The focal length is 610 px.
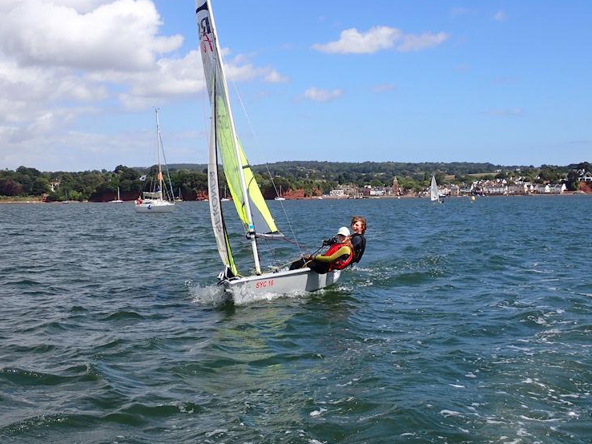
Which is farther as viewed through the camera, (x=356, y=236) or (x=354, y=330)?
(x=356, y=236)

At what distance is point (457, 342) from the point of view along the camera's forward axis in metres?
10.2

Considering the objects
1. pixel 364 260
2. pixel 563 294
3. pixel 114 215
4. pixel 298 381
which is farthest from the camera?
pixel 114 215

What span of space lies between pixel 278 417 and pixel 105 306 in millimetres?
8027

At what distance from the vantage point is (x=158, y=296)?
15.3 m

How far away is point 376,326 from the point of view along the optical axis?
1169 centimetres

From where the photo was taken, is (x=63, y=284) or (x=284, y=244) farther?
(x=284, y=244)

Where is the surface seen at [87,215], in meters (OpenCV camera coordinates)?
(-24.44, -0.70, 72.02)

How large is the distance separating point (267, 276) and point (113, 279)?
6.75 metres

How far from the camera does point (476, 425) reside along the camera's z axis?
677 cm

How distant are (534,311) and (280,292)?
18.2ft

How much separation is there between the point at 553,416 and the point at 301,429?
2.93m

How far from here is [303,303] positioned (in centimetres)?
1387

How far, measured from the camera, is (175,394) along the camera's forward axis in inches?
308

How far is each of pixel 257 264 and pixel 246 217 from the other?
1383mm

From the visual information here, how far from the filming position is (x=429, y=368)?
347 inches

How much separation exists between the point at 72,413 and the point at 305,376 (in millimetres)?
3112

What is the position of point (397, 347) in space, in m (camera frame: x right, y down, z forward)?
(1.66, 2.05, 10.01)

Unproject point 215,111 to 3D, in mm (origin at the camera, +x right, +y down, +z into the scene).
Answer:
(-1908, -2643, 14594)

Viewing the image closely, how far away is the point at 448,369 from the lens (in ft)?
28.7

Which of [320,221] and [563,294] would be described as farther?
[320,221]

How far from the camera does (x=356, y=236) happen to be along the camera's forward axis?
14.7 meters

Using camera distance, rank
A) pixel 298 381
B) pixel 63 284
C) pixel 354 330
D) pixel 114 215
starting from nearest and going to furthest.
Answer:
1. pixel 298 381
2. pixel 354 330
3. pixel 63 284
4. pixel 114 215
